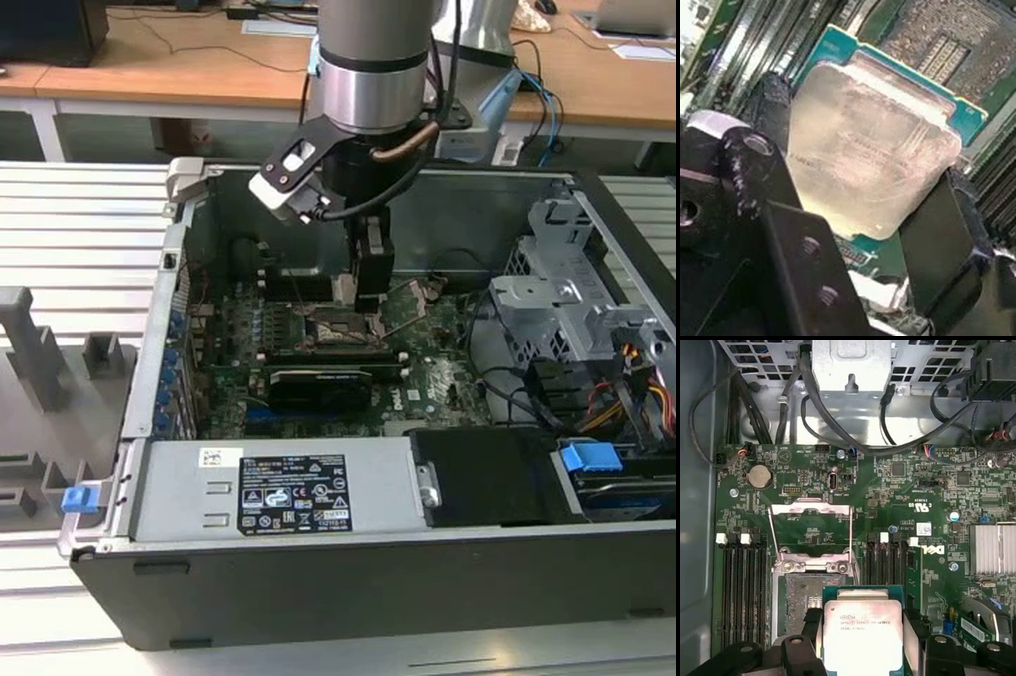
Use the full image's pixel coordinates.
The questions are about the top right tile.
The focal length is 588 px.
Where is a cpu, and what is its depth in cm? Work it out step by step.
Pixel: (869, 152)
Edges: (790, 103), (934, 185)
Apparent size = √((934 − 790)² + (185 − 103)²) = 166 px
Actual size ≈ 4.2 cm
Depth = focal length × actual size / apparent size = 588 × 4.2 / 166 = 14.9 cm
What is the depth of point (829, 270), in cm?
8.4
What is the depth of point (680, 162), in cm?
10.7
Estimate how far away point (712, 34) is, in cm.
20.1
